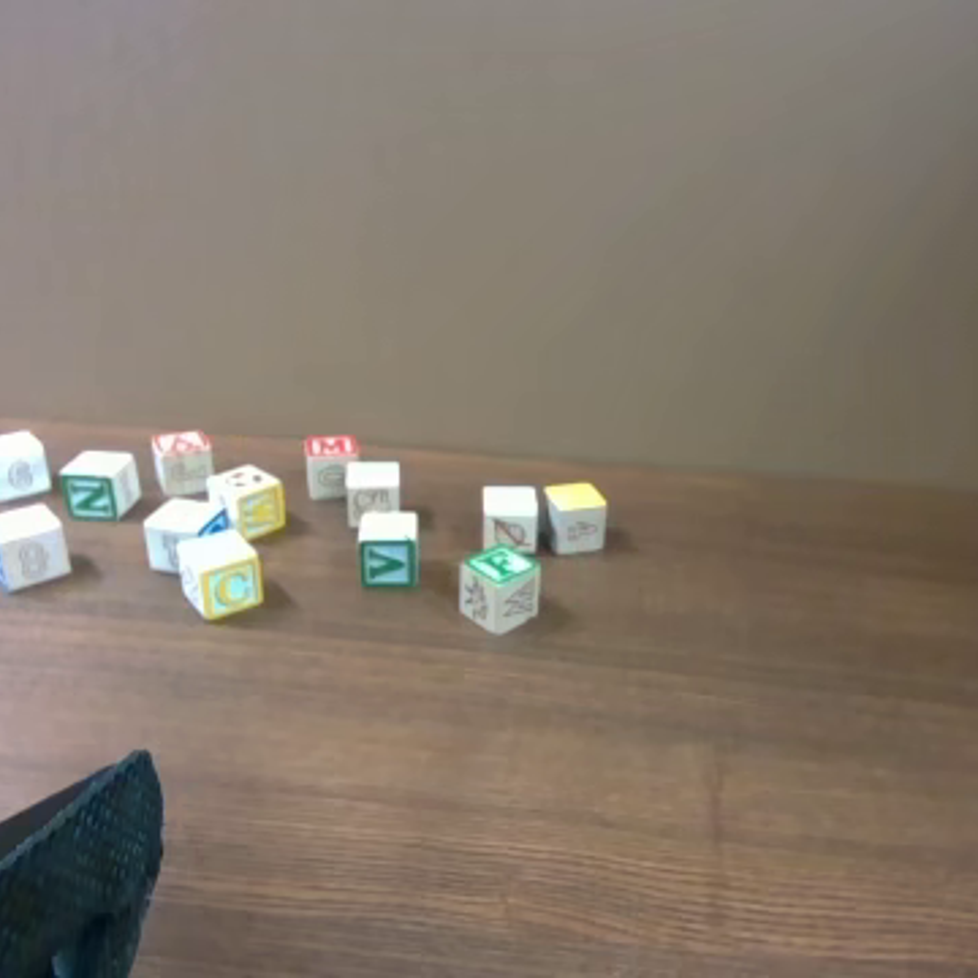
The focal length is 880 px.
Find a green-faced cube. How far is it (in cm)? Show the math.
Position in the image: (501, 571)
Opposite edges: (499, 547), (499, 631)
Span in the image = 631 - 547 = 84 px
Actual span: about 4.2 cm
Depth = focal length * actual span / span in the image = 880 * 4.2 / 84 = 44.0 cm
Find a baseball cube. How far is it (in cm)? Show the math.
Position in the image: (218, 558)
Opposite edges: (214, 536), (227, 614)
Span in the image = sqrt((227 - 214)^2 + (614 - 536)^2) = 79 px
Actual span: about 3.9 cm
Depth = focal length * actual span / span in the image = 880 * 3.9 / 79 = 43.4 cm
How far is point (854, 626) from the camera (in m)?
0.47
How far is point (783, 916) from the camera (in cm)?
30.3
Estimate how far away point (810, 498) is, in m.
0.61
